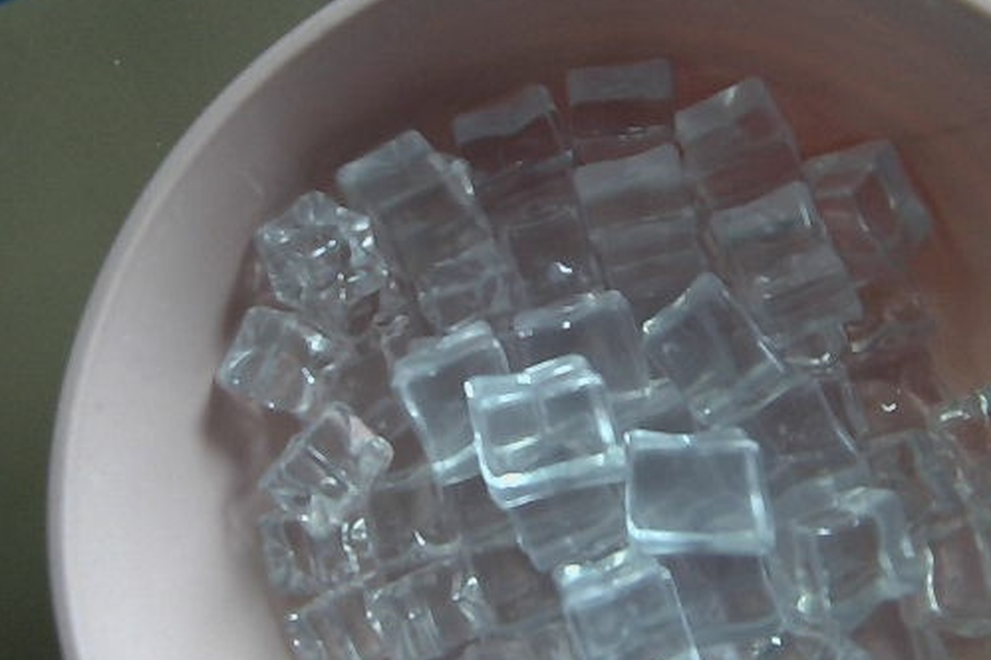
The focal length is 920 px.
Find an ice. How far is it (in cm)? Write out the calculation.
Pixel: (694, 486)
Endpoints: (628, 492), (763, 492)
Size in the image = 763 - 628 = 135 px
Real size ≈ 2.7 cm
Depth = focal length · real size / size in the image = 920 · 2.7 / 135 = 18.4 cm
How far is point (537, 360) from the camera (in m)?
0.191
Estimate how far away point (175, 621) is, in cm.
17.7
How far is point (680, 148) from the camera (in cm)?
19.5
